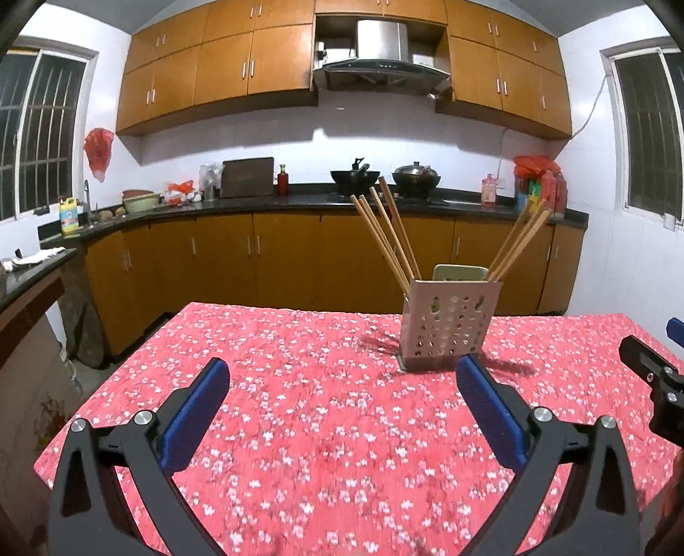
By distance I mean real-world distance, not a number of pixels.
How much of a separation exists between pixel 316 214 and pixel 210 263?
717mm

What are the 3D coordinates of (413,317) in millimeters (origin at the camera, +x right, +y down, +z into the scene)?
(92, 51, 344)

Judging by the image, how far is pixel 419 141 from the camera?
5.881 ft

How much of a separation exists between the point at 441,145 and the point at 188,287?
2.054 meters

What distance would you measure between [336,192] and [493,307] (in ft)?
5.656

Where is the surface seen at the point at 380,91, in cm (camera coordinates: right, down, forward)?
(28.2, -136.3, 164.6)

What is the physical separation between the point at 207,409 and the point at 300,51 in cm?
188.8

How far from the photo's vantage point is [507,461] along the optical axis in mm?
59

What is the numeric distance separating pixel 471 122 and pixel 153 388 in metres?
2.358

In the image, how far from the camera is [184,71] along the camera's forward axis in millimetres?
1255

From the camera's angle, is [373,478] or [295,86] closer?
[373,478]

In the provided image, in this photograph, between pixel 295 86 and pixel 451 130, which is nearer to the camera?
pixel 295 86

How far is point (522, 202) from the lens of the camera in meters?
1.742

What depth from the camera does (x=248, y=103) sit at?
60.14 inches

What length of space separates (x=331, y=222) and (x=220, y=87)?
3.948ft

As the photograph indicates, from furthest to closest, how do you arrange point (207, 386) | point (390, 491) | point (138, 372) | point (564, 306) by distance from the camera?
point (564, 306) > point (138, 372) > point (390, 491) > point (207, 386)

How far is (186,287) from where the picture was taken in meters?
1.577

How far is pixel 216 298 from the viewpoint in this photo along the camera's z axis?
1.600 meters

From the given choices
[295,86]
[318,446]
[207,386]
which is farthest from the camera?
[295,86]

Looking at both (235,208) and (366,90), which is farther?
(366,90)

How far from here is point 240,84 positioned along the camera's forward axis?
1.328 metres

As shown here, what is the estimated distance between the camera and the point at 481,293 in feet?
1.082

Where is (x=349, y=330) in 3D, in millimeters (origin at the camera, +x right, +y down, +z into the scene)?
(14, 93, 478)
